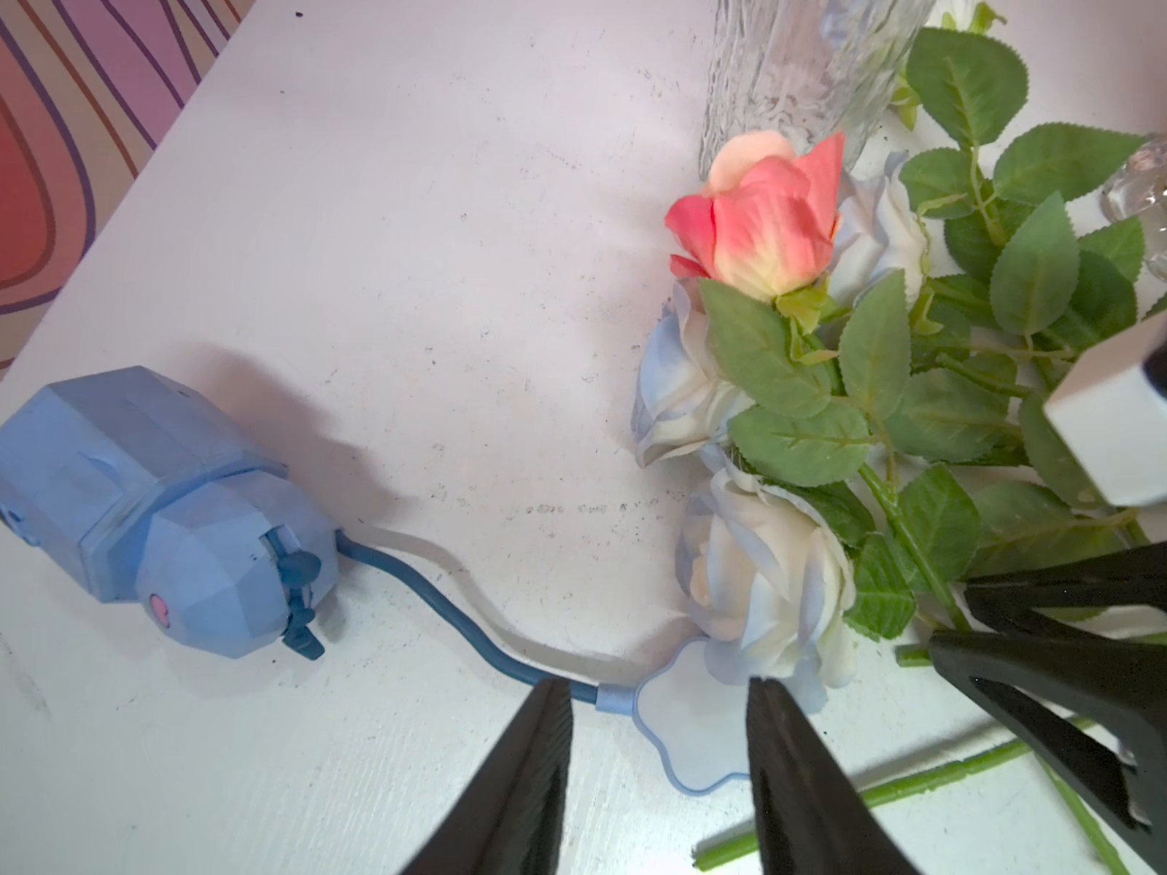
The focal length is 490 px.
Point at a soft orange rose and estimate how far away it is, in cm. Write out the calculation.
Pixel: (757, 229)
Edge pixels: (672, 206), (837, 220)
Size in the image = √((837 - 672)² + (220 - 206)²) = 166 px
True size ≈ 5.6 cm
Distance from the camera = focal length × true size / size in the image = 490 × 5.6 / 166 = 16.5 cm
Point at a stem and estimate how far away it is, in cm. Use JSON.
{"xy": [879, 487], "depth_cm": 18.1}
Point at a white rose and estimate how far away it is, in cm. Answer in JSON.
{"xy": [762, 560], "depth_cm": 14.7}
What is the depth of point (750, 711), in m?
0.095
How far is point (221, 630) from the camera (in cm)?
14.9
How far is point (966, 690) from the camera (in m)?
0.176
